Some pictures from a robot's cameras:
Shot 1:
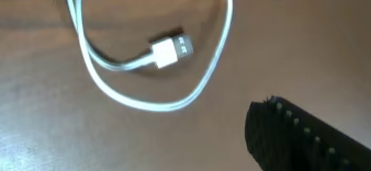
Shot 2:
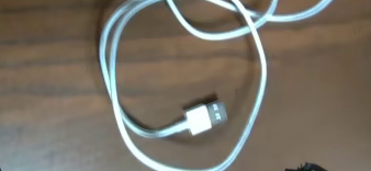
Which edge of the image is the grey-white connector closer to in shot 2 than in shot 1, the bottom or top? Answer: bottom
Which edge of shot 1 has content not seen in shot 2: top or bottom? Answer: bottom
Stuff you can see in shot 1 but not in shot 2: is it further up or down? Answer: down
